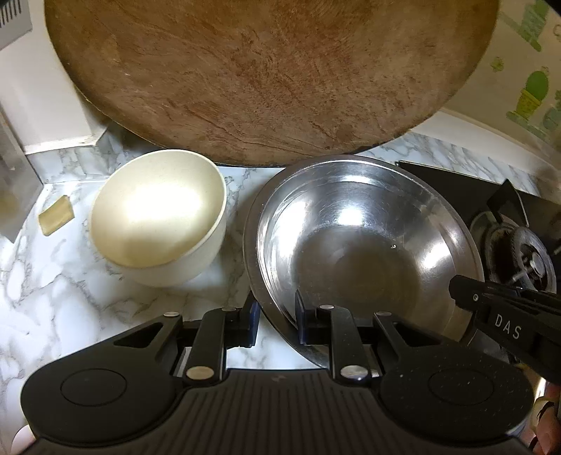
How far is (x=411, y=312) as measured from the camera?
177 mm

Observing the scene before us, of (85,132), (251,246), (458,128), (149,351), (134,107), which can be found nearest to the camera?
(149,351)

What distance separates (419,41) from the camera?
14.9 cm

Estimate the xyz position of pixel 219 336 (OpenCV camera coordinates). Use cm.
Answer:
(-1.9, 3.3, 7.9)

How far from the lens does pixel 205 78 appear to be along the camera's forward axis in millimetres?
178

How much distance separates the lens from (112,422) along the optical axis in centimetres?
3.7

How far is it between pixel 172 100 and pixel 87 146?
0.115m

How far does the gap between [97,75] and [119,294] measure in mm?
187

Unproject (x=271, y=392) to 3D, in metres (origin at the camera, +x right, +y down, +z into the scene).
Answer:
(-0.001, 0.038, 0.054)

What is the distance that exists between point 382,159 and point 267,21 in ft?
0.760

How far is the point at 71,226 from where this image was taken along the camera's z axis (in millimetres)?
218

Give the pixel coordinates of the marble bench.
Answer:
(46,280)

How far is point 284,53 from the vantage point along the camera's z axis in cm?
16.6

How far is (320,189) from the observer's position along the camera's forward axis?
0.684ft

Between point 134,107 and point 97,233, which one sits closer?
point 97,233

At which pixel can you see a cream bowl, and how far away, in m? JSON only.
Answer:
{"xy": [158, 214], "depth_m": 0.234}

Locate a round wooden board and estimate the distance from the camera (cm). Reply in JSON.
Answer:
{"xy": [267, 77], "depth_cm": 18.5}

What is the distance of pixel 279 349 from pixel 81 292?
18.3cm

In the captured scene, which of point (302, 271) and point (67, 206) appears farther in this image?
point (67, 206)

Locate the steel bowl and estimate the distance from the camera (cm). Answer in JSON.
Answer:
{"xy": [361, 242], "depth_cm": 21.2}

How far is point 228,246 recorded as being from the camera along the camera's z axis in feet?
0.745
